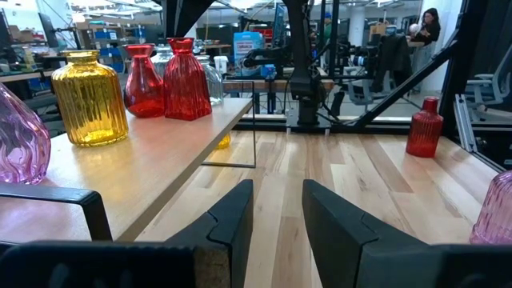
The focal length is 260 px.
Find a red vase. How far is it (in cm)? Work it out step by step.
Pixel: (187, 104)
Edges: (188, 38), (188, 119)
Apparent size = 119 - 38 = 81 px
Real size: about 11.1 cm
Depth = focal length * real size / apparent size = 260 * 11.1 / 81 = 35.6 cm
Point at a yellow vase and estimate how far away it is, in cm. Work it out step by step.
Pixel: (86, 80)
Edges: (79, 51), (99, 144)
Apparent size = sqrt((99 - 79)^2 + (144 - 51)^2) = 95 px
Real size: about 9.5 cm
Depth = focal length * real size / apparent size = 260 * 9.5 / 95 = 26.0 cm
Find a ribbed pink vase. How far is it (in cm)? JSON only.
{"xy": [26, 143], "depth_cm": 18.9}
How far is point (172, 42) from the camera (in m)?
0.35
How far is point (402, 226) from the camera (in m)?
0.36
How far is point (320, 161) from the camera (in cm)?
57.0
